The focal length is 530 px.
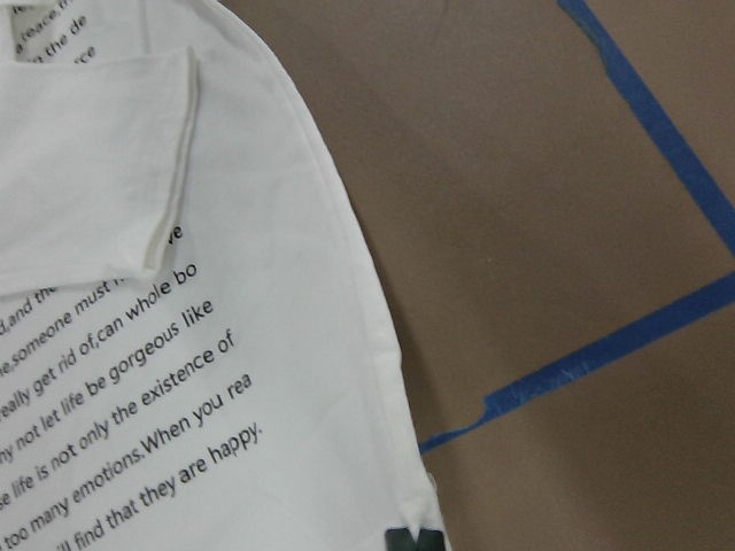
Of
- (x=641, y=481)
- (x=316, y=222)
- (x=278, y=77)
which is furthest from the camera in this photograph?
(x=278, y=77)

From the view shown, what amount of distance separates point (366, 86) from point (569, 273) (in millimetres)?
129

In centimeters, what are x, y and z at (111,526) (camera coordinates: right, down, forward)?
(-12.0, 11.8, 24.7)

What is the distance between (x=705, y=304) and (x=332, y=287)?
0.147 meters

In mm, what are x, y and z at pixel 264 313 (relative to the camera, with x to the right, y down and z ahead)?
(-47, 18, 241)

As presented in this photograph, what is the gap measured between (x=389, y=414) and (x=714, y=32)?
0.646ft

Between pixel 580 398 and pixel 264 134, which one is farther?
pixel 264 134

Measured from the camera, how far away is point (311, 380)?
0.752 ft

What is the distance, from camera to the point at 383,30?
0.259 meters

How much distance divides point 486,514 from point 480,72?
191mm

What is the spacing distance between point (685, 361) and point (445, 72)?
158 mm

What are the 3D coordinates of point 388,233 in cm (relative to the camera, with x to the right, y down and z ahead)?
(0.9, -1.9, 24.5)

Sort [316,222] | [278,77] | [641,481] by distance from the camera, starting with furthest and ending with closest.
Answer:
[278,77] > [316,222] > [641,481]

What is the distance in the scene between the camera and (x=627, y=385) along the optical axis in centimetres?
20.6

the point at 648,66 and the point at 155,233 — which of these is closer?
the point at 648,66

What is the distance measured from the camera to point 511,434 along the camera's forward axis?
21.8cm

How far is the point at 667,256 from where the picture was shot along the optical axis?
20.7 centimetres

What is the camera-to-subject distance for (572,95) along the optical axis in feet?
0.741

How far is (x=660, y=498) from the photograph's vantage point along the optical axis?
0.199 m

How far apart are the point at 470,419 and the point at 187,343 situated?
0.438ft

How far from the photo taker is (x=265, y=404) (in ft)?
0.767

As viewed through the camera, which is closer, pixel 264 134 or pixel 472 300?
pixel 472 300

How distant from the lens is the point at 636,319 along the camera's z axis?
0.208 meters
